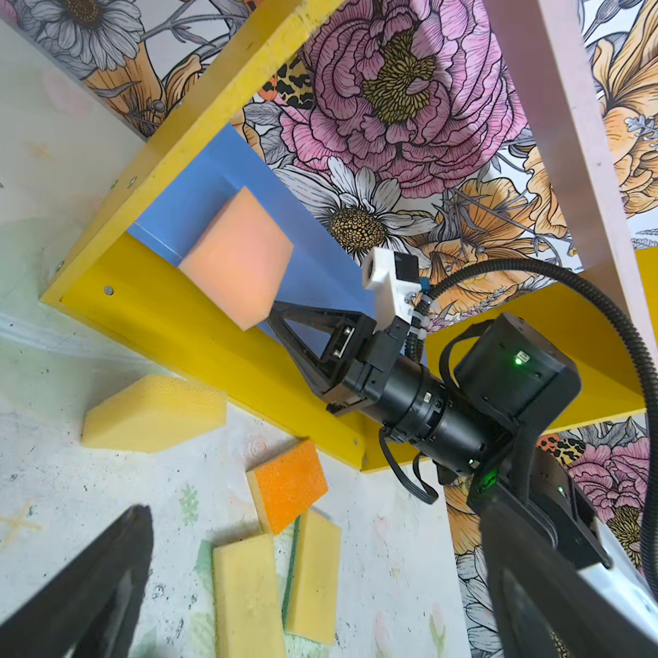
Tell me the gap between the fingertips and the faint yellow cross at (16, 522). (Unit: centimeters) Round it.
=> 29 cm
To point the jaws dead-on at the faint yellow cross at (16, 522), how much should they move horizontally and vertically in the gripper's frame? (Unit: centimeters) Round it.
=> left: 21 cm, down: 15 cm
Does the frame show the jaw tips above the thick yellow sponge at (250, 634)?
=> yes
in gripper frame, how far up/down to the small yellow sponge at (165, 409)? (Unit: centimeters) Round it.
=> down: 9 cm
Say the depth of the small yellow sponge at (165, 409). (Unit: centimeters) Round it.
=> 27 cm
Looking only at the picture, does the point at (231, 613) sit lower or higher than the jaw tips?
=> lower
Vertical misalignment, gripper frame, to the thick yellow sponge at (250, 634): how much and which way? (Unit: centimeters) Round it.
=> down: 32 cm
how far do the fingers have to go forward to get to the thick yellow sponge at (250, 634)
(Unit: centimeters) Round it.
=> 13 cm
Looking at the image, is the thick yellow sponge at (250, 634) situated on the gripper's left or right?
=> left
